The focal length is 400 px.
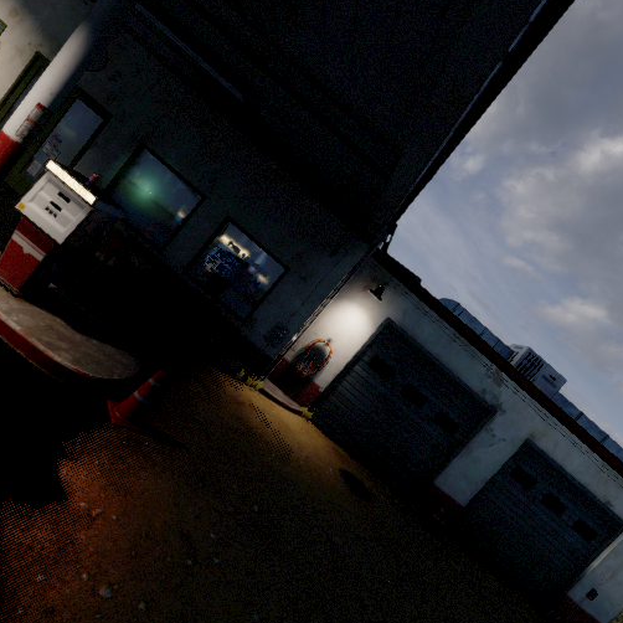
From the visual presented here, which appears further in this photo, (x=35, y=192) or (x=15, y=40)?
(x=15, y=40)

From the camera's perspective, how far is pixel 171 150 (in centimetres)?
877

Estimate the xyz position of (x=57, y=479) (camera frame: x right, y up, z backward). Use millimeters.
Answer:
(-2056, -1383, -3236)

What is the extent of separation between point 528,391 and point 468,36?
29.9ft

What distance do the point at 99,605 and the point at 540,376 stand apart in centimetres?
1075

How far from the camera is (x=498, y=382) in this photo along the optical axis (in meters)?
9.36

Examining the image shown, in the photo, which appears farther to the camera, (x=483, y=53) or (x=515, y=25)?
(x=483, y=53)

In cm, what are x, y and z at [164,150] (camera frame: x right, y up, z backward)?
(-304, 331, -878)

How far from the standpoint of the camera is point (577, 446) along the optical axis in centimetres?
928

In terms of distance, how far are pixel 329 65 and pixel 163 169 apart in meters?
5.76

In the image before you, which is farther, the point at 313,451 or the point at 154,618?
the point at 313,451

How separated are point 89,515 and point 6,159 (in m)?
4.27

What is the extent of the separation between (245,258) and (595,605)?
12.3m

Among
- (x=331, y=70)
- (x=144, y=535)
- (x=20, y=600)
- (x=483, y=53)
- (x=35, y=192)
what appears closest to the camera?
(x=483, y=53)

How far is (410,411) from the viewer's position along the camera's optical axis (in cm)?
964

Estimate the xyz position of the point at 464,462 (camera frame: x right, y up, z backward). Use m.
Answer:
(3.83, -3.78, -9.42)

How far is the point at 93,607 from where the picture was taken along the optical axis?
2.53m

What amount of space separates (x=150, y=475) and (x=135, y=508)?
53 cm

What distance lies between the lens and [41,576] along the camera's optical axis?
2527mm

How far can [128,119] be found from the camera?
28.9ft

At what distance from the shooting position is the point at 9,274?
484 centimetres

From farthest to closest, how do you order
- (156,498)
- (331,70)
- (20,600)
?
1. (331,70)
2. (156,498)
3. (20,600)

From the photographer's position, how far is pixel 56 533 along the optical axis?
2830mm
